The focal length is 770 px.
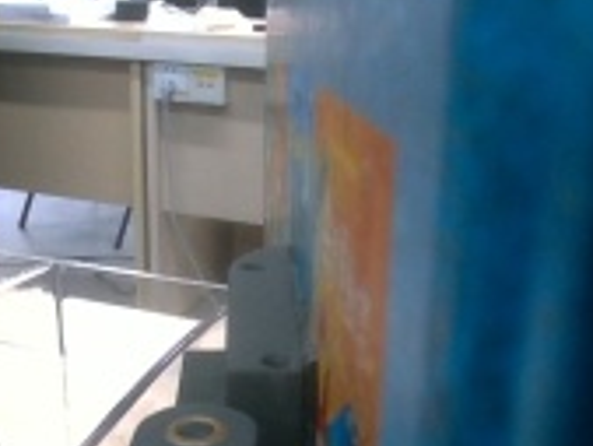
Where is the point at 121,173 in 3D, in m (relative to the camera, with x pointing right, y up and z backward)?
(-0.408, 0.113, -1.752)

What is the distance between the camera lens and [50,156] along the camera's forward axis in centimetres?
179.0

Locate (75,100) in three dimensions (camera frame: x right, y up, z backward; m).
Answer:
(-0.507, 0.280, -1.731)

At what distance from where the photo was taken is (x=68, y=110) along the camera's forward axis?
1744 mm

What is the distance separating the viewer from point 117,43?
1656 mm

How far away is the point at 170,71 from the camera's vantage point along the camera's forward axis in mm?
1654

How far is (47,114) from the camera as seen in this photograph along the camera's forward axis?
5.777 feet

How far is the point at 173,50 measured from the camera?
1633 millimetres

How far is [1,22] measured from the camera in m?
1.712

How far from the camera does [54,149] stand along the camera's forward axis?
70.16 inches

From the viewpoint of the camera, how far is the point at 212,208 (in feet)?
5.688
